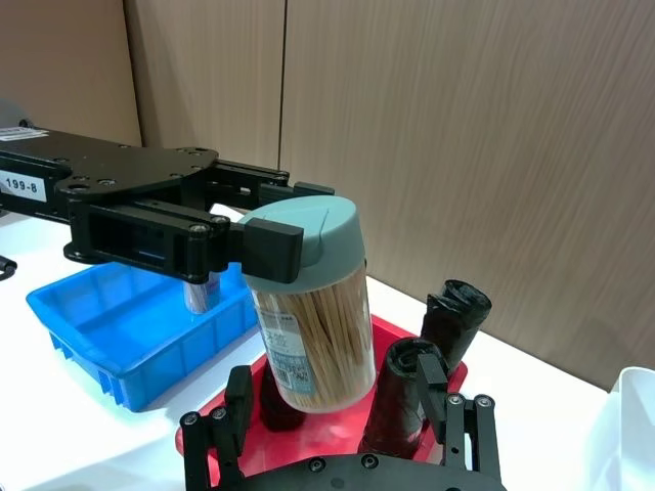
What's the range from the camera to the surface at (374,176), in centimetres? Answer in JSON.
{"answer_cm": 59.9}
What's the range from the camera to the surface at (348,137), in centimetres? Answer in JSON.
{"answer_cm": 60.0}
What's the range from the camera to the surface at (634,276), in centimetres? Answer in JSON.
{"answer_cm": 44.4}
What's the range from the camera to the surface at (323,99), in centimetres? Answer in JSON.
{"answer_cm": 60.2}
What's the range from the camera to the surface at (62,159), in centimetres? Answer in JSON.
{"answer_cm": 15.4}
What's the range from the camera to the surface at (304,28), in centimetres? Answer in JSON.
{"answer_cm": 57.7}
